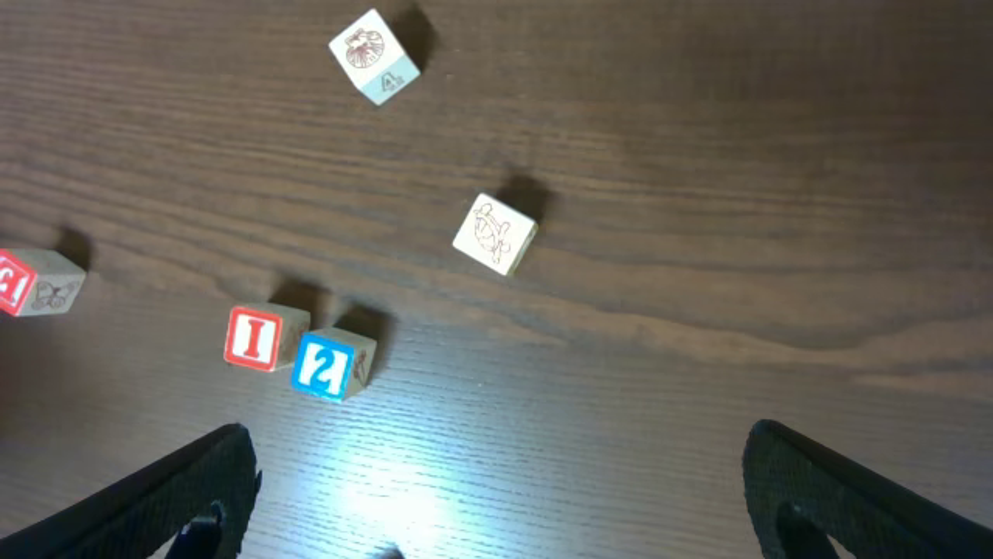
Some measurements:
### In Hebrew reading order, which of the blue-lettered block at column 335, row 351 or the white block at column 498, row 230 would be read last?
the blue-lettered block

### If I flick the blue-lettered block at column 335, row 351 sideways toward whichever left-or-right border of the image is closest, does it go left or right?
left

